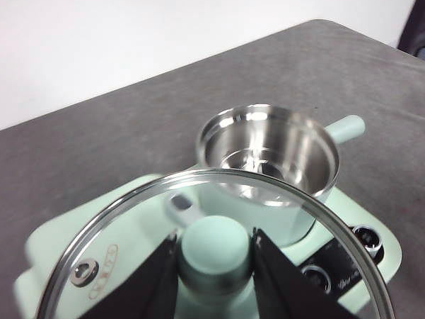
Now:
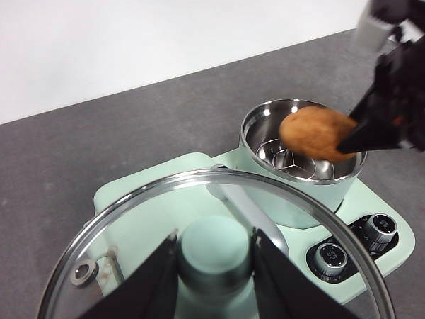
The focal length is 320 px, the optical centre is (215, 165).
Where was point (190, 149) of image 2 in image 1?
[148, 168]
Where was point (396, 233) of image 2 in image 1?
[381, 247]
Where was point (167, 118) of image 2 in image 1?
[120, 133]
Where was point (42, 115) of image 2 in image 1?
out of view
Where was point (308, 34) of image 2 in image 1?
[267, 29]
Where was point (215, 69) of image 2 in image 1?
[171, 74]
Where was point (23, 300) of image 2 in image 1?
out of view
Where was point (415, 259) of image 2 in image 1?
[402, 267]
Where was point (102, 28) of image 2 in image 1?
[32, 37]
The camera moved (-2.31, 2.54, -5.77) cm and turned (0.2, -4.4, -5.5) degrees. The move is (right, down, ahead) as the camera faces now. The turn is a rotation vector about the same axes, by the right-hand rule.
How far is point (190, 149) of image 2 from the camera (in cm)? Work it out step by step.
In image 1: (148, 168)
Lens distortion: small
Without the rotation = (148, 168) rotated by (-0.2, 4.4, 5.5) degrees = (173, 164)
Disparity in x = 173 - 190 = -17 px
Pixels from centre = 173 - 215 = -42 px
Depth = (focal length * move right - pixels from centre * move ahead) / disparity = (320 * (-2.31) - (-42) * (-5.77)) / (-17) = (-739.2 - 242.34) / (-17) = -981.54 / (-17) = 57.7 cm
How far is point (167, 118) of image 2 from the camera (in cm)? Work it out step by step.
In image 1: (120, 133)
Lens distortion: small
Without the rotation = (120, 133) rotated by (-0.2, 4.4, 5.5) degrees = (150, 127)
Disparity in x = 150 - 167 = -17 px
Pixels from centre = 150 - 215 = -65 px
Depth = (focal length * move right - pixels from centre * move ahead) / disparity = (320 * (-2.31) - (-65) * (-5.77)) / (-17) = (-739.2 - 375.05) / (-17) = -1114.25 / (-17) = 65.5 cm
